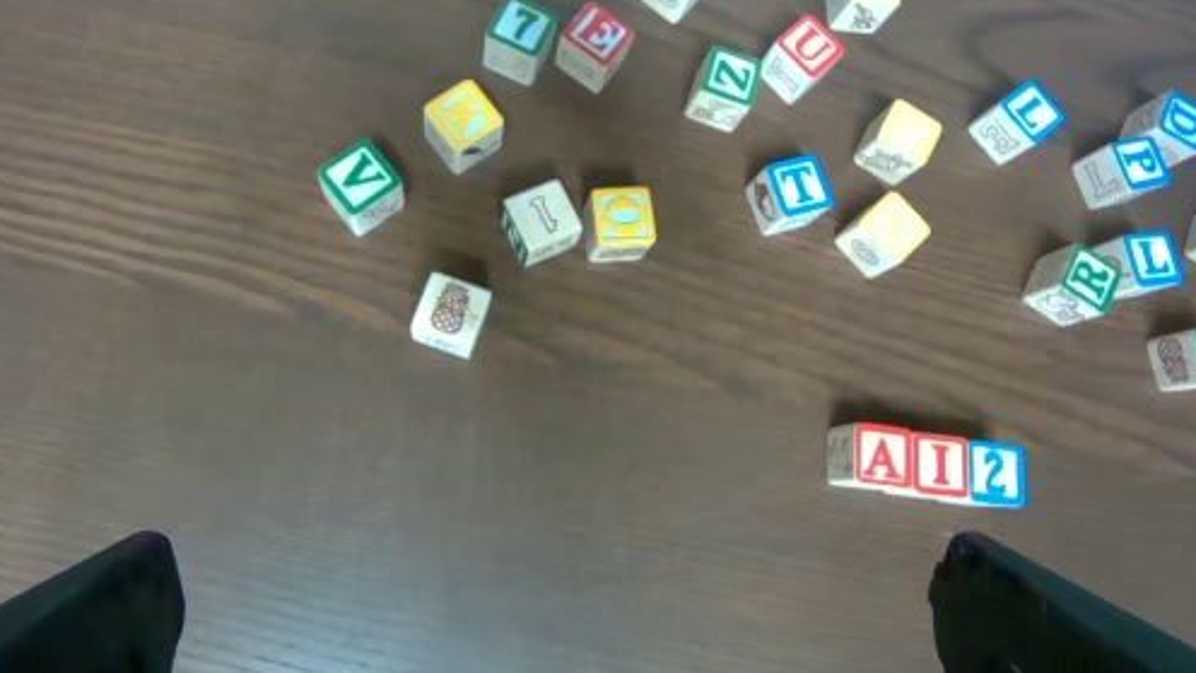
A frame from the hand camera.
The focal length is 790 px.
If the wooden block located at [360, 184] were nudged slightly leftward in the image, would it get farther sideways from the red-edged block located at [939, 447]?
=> Yes.
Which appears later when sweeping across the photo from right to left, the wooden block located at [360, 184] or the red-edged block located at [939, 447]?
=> The wooden block.
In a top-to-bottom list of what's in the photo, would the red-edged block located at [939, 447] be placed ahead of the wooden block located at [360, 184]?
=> No.
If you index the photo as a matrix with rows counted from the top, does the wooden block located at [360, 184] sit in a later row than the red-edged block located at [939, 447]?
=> No.
